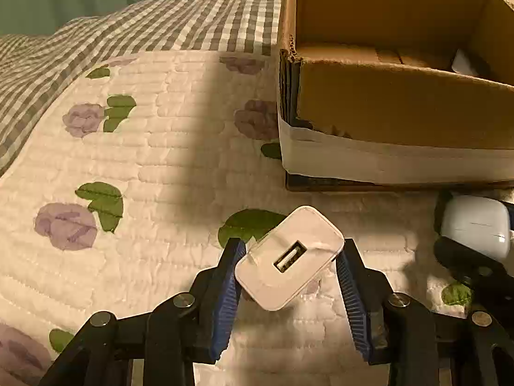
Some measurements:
Question: For the white charger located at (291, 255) to end up at the cardboard box located at (371, 32), does it shift right or left?
Answer: Right.

Question: If the cardboard box located at (371, 32) is the reference, is the white charger farther from the camera or closer?
Answer: Closer.

Question: Does the width of the white charger fall short of 4.6 cm? (yes/no)
Answer: Yes.

Question: For reaching the cardboard box located at (371, 32), does the white charger go up or down in the picture?
Answer: Up.

